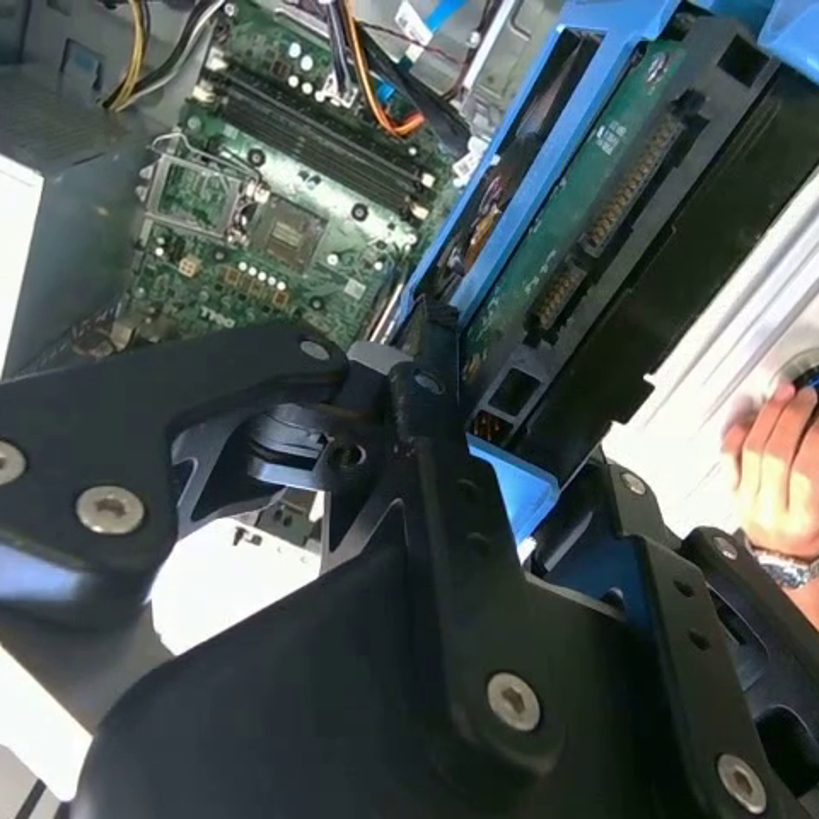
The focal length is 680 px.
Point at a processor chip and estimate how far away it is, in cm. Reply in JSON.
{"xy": [287, 231], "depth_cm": 46.4}
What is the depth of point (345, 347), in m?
0.505
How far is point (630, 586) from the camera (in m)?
0.100
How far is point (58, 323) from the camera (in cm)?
41.1
